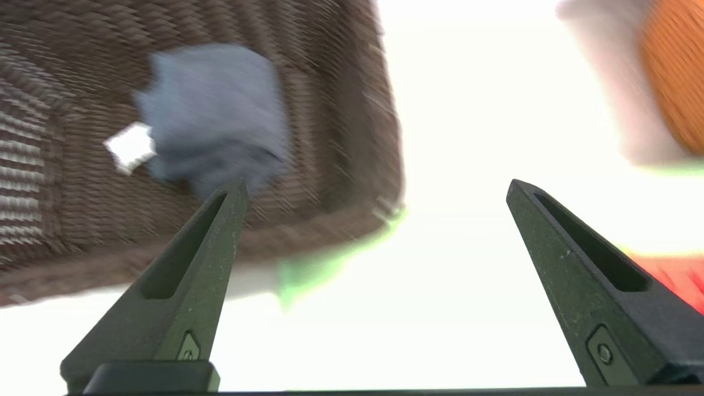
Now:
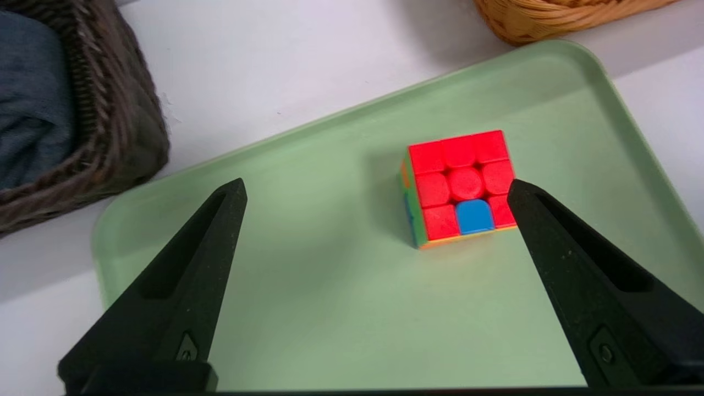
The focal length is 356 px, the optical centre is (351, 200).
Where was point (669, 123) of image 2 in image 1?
out of view
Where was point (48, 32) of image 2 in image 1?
[279, 72]
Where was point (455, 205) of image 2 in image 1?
hidden
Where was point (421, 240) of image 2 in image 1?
hidden
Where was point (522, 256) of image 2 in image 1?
hidden
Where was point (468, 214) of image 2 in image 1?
hidden
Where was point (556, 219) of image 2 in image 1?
on the gripper
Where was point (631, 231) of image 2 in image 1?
out of view
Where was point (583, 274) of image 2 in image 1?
on the gripper
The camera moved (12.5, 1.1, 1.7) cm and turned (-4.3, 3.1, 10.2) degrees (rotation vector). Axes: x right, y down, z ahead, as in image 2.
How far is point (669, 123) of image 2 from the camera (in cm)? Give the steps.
In image 1: out of view, so can't triangulate
Depth ≈ 25.3 cm
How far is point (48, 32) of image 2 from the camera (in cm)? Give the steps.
In image 1: (279, 72)
Lens distortion: small
Corrected for the turn = (279, 72) rotated by (4.3, -3.1, -10.2) degrees = (231, 56)
Shift in x = 231 - 48 = 183 px
Pixels from centre = 231 - 351 = -120 px
Depth = (focal length * move right - pixels from centre * move ahead) / shift = (356 * 12.5 - (-120) * 1.7) / 183 = (4450 - (-204)) / 183 = 4654 / 183 = 25.4 cm
